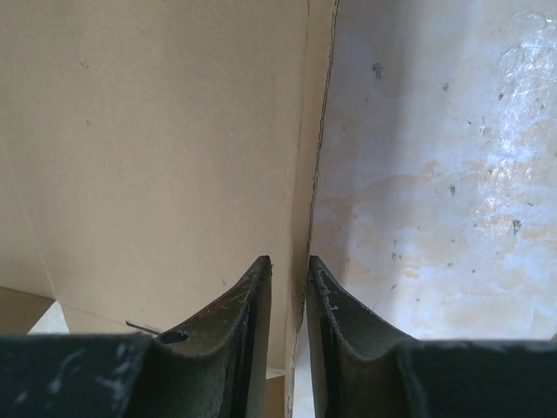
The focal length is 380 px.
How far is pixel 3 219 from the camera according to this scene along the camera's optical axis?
26.2cm

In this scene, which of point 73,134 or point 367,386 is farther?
point 73,134

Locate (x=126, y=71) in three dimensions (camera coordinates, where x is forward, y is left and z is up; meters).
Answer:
(0.177, 0.070, 0.063)

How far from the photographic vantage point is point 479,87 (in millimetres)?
131

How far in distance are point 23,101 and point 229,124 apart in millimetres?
121

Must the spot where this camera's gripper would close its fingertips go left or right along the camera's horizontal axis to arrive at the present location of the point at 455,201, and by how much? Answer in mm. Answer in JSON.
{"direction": "right", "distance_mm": 69}

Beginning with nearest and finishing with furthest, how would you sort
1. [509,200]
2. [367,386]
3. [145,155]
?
[367,386] < [509,200] < [145,155]

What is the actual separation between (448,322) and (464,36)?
0.13 metres

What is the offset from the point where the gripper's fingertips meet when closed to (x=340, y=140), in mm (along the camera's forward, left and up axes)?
(8, -22, 50)

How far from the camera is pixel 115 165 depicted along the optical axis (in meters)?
0.21

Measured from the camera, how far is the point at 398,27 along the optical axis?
0.431 feet

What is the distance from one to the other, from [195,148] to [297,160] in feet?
0.17

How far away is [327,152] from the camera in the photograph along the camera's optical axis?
16.2 cm

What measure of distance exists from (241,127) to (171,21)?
0.169ft

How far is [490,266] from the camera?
159 mm

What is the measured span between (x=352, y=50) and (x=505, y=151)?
0.07 metres

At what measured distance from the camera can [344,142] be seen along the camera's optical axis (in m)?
0.16

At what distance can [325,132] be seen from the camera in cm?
15.8

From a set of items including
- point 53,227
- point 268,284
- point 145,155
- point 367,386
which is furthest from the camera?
point 53,227

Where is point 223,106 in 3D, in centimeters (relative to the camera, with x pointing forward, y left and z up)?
(16.8, 2.4, 4.5)

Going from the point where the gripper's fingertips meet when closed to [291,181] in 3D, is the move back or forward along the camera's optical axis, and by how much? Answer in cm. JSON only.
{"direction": "forward", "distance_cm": 2.5}

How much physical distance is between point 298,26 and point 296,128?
40 mm

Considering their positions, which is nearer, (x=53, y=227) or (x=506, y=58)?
(x=506, y=58)

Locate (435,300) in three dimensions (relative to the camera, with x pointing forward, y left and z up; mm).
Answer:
(176, -76, -44)

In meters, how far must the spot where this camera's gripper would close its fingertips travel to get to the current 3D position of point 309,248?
0.04

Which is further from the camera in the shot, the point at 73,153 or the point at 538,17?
the point at 73,153

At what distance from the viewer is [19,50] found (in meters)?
0.19
